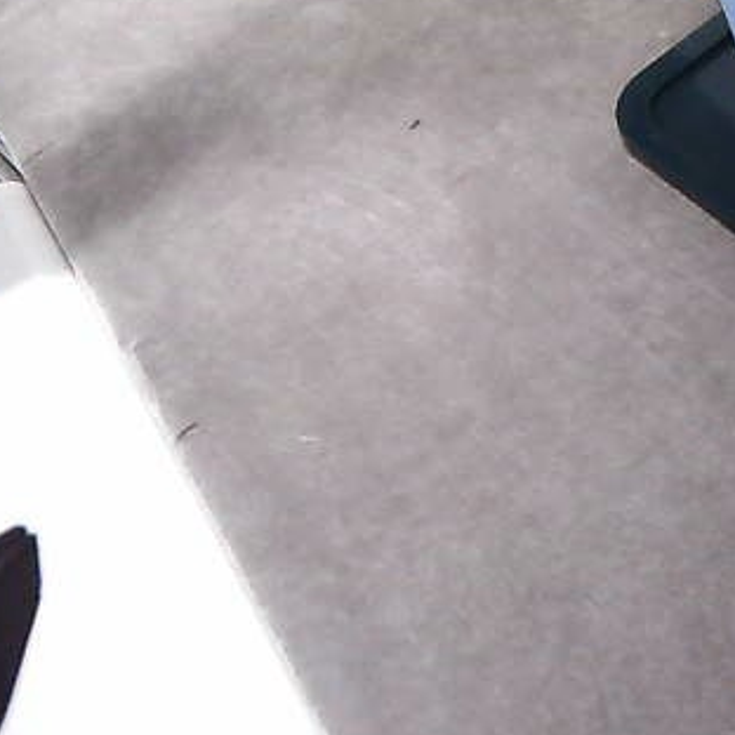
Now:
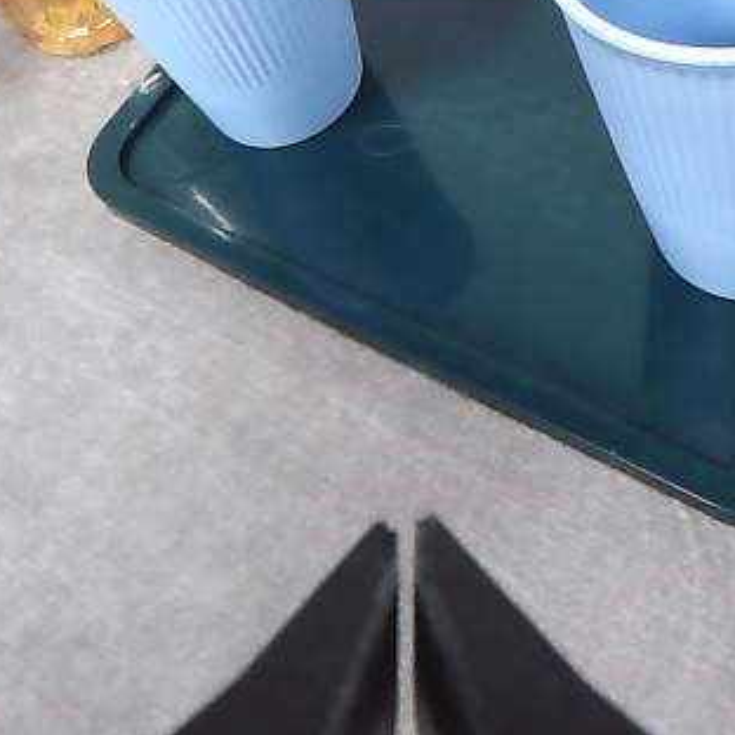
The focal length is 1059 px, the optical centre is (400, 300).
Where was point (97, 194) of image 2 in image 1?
[620, 131]
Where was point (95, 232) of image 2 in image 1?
[608, 166]
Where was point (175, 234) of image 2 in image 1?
[687, 183]
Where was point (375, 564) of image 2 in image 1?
on the gripper
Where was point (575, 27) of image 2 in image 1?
out of view
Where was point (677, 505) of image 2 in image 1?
out of view
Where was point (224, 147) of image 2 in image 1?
out of view
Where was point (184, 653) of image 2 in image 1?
[625, 562]
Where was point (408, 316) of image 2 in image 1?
out of view
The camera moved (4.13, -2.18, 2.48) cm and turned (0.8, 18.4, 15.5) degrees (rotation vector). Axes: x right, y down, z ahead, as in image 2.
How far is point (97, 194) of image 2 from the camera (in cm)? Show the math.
Match in image 1: (620, 131)
Lens distortion: small
Corrected for the turn = (620, 131) rotated by (-0.8, -18.4, -15.5) degrees = (230, 141)
Parallax in x = 230 − 97 = 133 px
Pixels from centre = 230 − 400 = -170 px
Depth = (focal length × move right − pixels from centre × move ahead) ÷ parallax = (1059 × 4.13 − (-170) × 2.48) ÷ 133 = (4373.67 − (-421.6)) ÷ 133 = 4795.27 ÷ 133 = 36.1 cm
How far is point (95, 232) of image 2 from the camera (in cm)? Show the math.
Match in image 1: (608, 166)
Lens distortion: small
Corrected for the turn = (608, 166) rotated by (-0.8, -18.4, -15.5) degrees = (227, 177)
Parallax in x = 227 − 95 = 132 px
Pixels from centre = 227 − 400 = -173 px
Depth = (focal length × move right − pixels from centre × move ahead) ÷ parallax = (1059 × 4.13 − (-173) × 2.48) ÷ 132 = (4373.67 − (-429.04)) ÷ 132 = 4802.71 ÷ 132 = 36.4 cm
